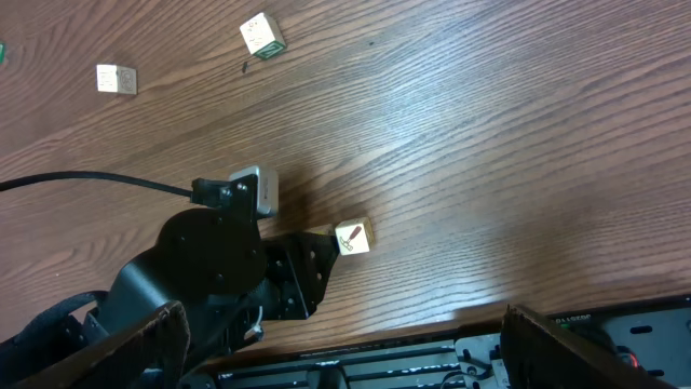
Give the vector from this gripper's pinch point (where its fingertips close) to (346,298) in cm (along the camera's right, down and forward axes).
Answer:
(0.4, 8.6, 30.4)

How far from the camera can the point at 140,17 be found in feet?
1.373

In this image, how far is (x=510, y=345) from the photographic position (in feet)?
0.295

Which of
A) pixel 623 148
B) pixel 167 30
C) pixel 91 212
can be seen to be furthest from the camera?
pixel 91 212

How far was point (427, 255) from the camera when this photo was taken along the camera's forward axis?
1.197 ft

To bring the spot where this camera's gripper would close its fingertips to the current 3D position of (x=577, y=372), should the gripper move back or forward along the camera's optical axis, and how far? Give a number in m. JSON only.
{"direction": "back", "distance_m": 0.030}

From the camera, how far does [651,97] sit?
0.951 feet

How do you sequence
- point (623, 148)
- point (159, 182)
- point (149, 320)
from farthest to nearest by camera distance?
point (159, 182)
point (623, 148)
point (149, 320)

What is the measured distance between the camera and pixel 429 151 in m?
0.348

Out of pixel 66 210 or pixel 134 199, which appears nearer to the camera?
pixel 134 199

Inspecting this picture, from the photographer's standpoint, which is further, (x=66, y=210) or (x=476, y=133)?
(x=66, y=210)

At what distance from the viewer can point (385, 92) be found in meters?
0.351

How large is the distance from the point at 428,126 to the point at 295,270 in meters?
0.188

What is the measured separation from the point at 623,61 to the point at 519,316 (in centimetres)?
31.5

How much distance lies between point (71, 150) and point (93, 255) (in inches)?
5.96

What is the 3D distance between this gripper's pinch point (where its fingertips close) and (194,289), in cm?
9.8

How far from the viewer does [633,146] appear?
0.979 ft

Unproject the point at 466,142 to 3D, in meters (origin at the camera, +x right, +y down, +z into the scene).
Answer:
(0.119, -0.049, 0.336)

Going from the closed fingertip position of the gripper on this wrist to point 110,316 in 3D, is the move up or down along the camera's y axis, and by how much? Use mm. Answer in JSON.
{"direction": "down", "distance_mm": 25}

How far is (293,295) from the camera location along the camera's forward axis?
0.906 ft

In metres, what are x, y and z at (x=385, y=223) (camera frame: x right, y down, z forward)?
(0.046, 0.032, 0.372)

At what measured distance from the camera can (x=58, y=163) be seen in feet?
1.617

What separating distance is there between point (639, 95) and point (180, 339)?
0.374 metres

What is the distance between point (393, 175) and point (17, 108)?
54.7cm

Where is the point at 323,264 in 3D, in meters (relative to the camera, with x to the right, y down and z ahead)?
(-0.018, 0.066, 0.323)

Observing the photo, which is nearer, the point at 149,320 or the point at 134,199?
the point at 149,320

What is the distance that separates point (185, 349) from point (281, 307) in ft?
0.642
